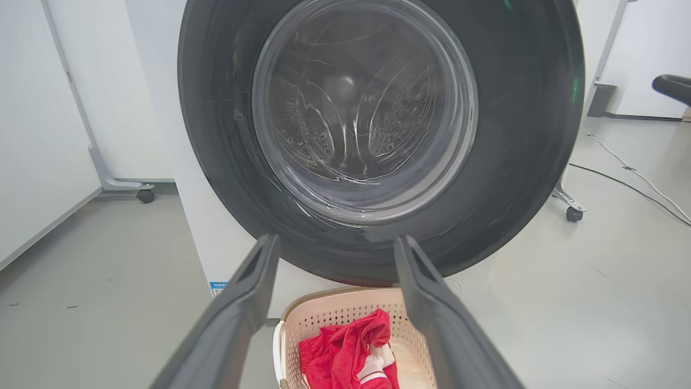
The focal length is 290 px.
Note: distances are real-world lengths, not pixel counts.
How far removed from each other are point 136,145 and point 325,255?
1.127m

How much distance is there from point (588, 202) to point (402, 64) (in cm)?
124.4

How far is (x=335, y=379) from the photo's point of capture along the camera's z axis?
1.469 ft

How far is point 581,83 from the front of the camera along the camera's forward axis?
0.897 ft

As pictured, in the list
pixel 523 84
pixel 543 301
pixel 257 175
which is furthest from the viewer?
pixel 543 301

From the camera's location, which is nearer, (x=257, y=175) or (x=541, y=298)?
(x=257, y=175)

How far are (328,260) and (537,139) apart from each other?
328mm

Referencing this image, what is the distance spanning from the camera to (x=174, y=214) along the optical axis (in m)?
1.073

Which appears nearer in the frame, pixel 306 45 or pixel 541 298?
pixel 306 45

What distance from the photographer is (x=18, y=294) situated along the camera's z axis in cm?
70.4

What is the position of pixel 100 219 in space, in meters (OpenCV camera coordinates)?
(-0.894, 0.093, 1.032)

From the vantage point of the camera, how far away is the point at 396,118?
0.478 m

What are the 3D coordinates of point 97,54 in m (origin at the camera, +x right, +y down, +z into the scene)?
(-0.886, -0.500, 0.998)

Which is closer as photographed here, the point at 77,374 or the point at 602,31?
the point at 77,374

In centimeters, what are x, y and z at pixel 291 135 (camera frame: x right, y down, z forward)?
(-8.9, -9.7, 48.6)

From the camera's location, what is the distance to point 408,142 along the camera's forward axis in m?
0.492

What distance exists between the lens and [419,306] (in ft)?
0.270

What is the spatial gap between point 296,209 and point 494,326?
1.734 ft

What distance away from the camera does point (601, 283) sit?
2.605 feet

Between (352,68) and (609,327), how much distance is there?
81.3 centimetres

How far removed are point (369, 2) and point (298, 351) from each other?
565mm

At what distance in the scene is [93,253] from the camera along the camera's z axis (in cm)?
86.1

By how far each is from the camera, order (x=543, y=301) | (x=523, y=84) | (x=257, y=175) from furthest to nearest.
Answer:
(x=543, y=301) → (x=257, y=175) → (x=523, y=84)
